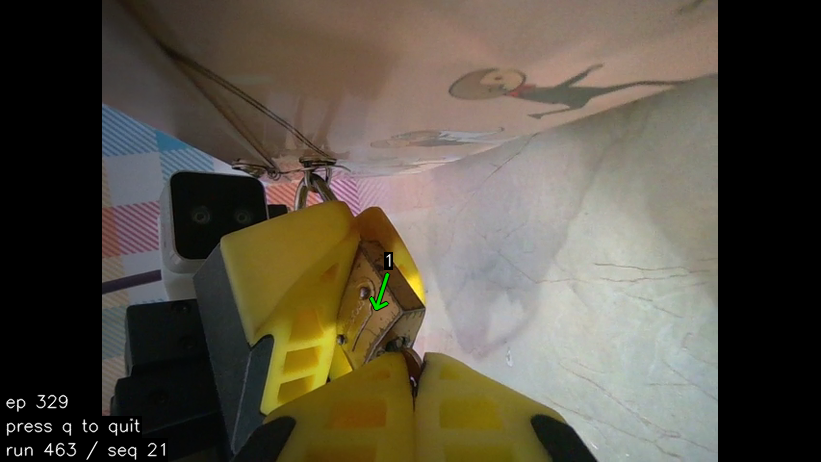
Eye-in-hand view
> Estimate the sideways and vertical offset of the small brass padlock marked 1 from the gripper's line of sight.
9 millimetres to the left; 13 millimetres up
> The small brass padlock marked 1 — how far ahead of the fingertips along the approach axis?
9 millimetres
